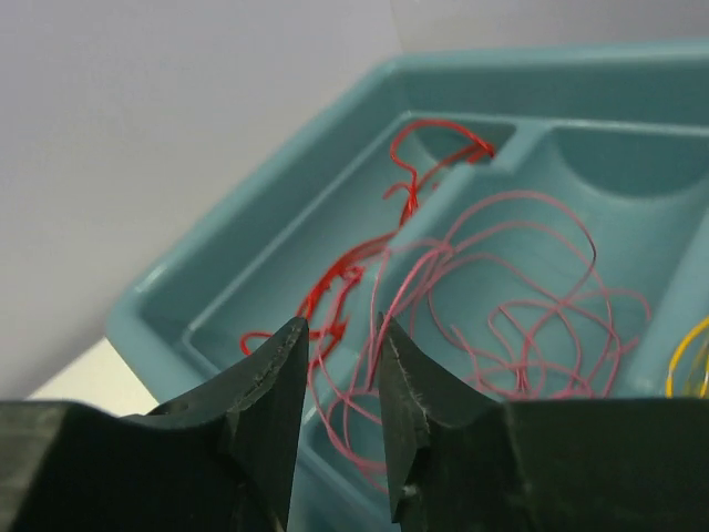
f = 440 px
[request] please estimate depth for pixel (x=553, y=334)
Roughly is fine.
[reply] Around 23 cm
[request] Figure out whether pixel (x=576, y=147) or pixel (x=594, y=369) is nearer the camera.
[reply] Pixel (x=594, y=369)
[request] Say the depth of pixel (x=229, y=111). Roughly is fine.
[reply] Around 40 cm
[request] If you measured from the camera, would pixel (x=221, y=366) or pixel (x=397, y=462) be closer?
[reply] Pixel (x=397, y=462)
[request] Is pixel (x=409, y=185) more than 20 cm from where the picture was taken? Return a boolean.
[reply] True
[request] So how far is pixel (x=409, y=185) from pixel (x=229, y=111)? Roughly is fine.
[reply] Around 19 cm
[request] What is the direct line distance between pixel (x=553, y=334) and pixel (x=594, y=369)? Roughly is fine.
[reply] Around 3 cm
